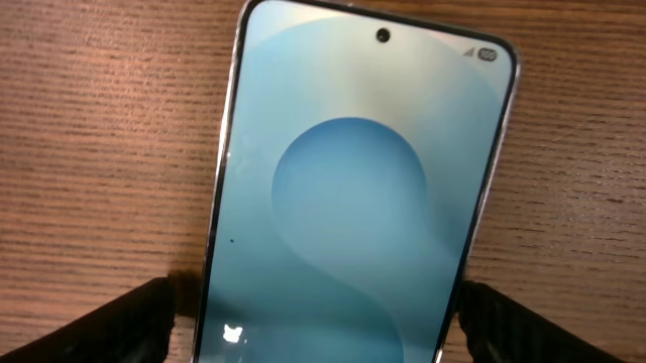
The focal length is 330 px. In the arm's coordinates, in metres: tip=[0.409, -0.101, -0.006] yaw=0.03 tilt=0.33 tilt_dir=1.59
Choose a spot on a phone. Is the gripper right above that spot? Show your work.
Phone: pixel (370, 94)
Spot straight below the gripper: (320, 298)
Offset right in the picture ~ 0.012 m
Offset up in the picture ~ 0.057 m
Picture right, in the arm's axes = (cos(yaw), sin(yaw)) = (cos(0.03), sin(0.03)) = (1.000, 0.030)
Picture up, in the arm's axes = (-sin(yaw), cos(yaw)) = (-0.030, 1.000)
Move = offset right * picture right + offset up * picture up = 0.012 * (1.000, 0.030) + 0.057 * (-0.030, 1.000) = (0.010, 0.057) m
New position = tip + move = (0.409, -0.101) + (0.010, 0.057) = (0.419, -0.044) m
Distance to move = sqrt(0.010**2 + 0.057**2) = 0.058 m
Lined up (within 0.02 m)? 0.058 >= 0.02, so no
